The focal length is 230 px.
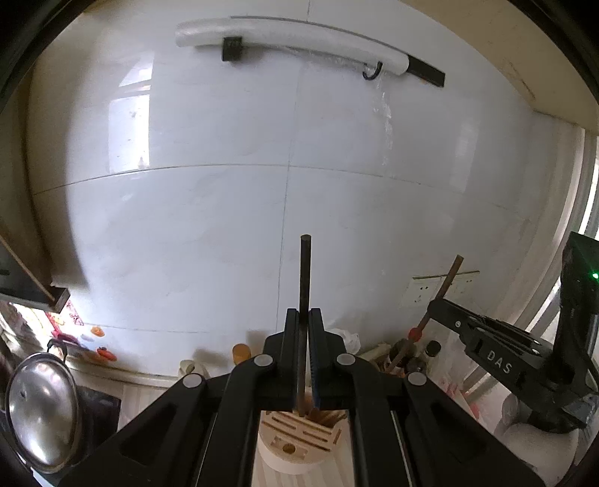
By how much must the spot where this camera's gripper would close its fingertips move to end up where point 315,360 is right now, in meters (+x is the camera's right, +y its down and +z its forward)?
(0.005, 0.005, -0.050)

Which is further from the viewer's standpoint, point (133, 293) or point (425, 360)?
point (425, 360)

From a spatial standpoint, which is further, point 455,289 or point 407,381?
point 455,289

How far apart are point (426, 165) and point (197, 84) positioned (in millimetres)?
329

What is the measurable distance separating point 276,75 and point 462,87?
0.29m

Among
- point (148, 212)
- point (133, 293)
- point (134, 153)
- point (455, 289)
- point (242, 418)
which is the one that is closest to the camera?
point (242, 418)

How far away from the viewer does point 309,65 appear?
0.648 feet

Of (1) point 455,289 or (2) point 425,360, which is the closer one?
(2) point 425,360

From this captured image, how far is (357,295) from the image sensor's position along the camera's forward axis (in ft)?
1.33

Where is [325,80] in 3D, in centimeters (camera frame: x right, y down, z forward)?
(2.7, -20.2, 21.0)

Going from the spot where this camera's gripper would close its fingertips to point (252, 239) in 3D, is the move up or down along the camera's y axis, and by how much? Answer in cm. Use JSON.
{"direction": "up", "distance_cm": 5.4}

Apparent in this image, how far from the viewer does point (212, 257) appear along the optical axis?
12.12 inches

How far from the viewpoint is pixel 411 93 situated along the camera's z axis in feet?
0.75

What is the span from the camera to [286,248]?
0.32 metres

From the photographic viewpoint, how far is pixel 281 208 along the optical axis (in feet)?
0.95

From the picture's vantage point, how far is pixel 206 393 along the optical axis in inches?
2.43

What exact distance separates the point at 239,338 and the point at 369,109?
1.417ft

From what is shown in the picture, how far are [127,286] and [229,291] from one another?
0.18 m

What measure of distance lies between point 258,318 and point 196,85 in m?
0.36

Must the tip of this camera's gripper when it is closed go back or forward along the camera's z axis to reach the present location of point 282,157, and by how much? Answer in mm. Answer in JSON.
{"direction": "forward", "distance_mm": 124}

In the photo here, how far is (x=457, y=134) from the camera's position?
27.1 cm

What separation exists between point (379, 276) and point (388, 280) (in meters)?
0.03

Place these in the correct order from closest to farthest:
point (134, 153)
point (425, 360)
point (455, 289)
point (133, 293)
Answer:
point (134, 153) < point (133, 293) < point (425, 360) < point (455, 289)

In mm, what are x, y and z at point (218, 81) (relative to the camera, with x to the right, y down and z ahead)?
(-92, -191, 189)

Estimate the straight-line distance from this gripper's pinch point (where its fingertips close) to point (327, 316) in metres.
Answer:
0.30

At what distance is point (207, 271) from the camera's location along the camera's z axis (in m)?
0.32

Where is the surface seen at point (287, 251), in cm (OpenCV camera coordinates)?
(-2.0, -0.4, 32.6)
